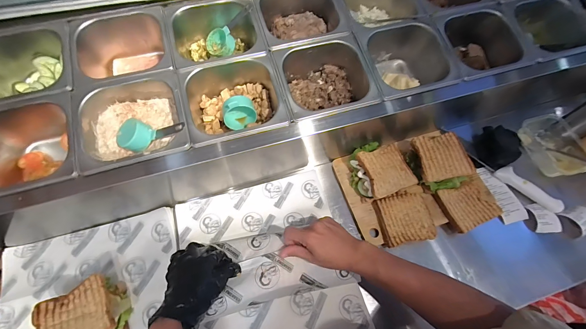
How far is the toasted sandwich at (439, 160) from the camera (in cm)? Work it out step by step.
Edges: (419, 136), (436, 187)
True size ≈ 11.5 cm
Size in the image = √((436 - 419)² + (187 - 136)²) = 54 px
Focal length ≈ 270 px
Distance from the camera = focal length × true size / size in the image = 270 × 11.5 / 54 = 57.5 cm
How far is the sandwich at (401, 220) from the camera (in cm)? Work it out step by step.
Edges: (379, 226), (429, 212)
True size ≈ 10.3 cm
Size in the image = √((429 - 379)² + (226 - 212)²) = 52 px
Distance from the camera = focal length × true size / size in the image = 270 × 10.3 / 52 = 53.5 cm
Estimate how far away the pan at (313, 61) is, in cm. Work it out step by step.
Edges: (284, 93), (370, 72)
True size ≈ 17.7 cm
Size in the image = √((370 - 284)² + (93 - 72)²) = 89 px
Distance from the camera = focal length × true size / size in the image = 270 × 17.7 / 89 = 53.7 cm
